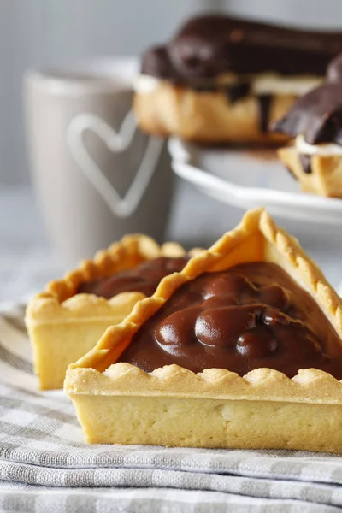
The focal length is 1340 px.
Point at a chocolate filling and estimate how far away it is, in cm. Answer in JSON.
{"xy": [135, 278], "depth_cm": 52.3}
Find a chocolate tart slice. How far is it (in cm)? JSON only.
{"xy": [94, 302], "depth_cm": 50.9}
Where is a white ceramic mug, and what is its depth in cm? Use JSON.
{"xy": [95, 158], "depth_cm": 74.1}
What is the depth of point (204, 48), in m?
0.647
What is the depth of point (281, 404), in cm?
45.4
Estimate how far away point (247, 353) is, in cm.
45.7
